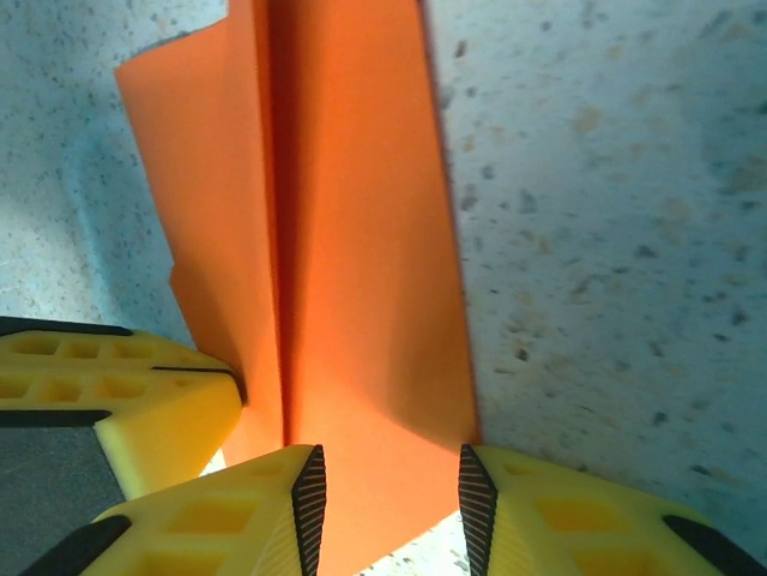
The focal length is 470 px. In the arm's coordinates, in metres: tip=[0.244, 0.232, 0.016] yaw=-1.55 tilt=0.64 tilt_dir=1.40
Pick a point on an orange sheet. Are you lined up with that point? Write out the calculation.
Orange sheet: at (361, 347)
Going straight down, the gripper lands at: (419, 440)
Gap right in the picture: about -0.015 m
Gap up in the picture: about 0.018 m
Picture right, in the arm's axes = (cos(yaw), sin(yaw)) = (cos(-1.55), sin(-1.55)) = (0.021, -1.000)
Picture up, in the arm's axes = (-sin(yaw), cos(yaw)) = (1.000, 0.021)
Move = gap right * picture right + gap up * picture up = -0.015 * (0.021, -1.000) + 0.018 * (1.000, 0.021) = (0.018, 0.015) m
Goal = tip + move = (0.244, 0.232) + (0.018, 0.015) = (0.262, 0.247) m
Length of the move = sqrt(0.018^2 + 0.015^2) = 0.023 m
Lined up (within 0.02 m)? 0.023 >= 0.02, so no
